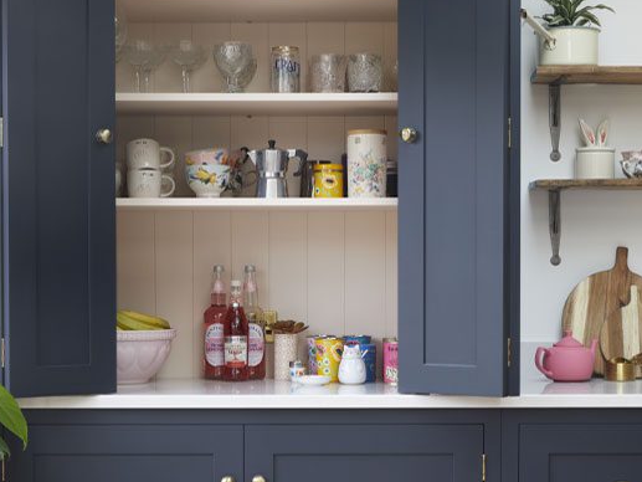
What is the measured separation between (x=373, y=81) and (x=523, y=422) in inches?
39.5

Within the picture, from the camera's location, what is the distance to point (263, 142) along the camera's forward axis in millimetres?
2987

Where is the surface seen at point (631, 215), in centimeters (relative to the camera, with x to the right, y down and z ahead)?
(93, -8, 297)

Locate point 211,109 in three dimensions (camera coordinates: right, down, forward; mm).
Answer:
(-317, -380, 2869)

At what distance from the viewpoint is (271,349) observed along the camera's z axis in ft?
9.66

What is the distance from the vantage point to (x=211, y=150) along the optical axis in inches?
109

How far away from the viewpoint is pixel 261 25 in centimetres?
298

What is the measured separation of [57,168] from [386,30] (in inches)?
42.8

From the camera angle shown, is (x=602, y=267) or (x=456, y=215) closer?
(x=456, y=215)

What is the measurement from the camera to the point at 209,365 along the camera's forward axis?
2836mm

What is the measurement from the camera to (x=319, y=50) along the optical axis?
9.75 ft

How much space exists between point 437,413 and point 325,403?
0.94 ft

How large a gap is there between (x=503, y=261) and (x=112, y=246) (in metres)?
0.98

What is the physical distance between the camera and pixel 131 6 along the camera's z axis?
2798mm

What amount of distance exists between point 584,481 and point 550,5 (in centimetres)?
136

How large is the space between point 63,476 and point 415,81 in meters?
1.34

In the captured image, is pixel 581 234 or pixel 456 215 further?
pixel 581 234

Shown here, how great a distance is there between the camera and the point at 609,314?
2923 mm

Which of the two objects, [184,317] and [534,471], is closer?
[534,471]

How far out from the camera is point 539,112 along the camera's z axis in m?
2.98

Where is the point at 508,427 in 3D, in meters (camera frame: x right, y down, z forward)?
(0.48, 0.47, 2.52)
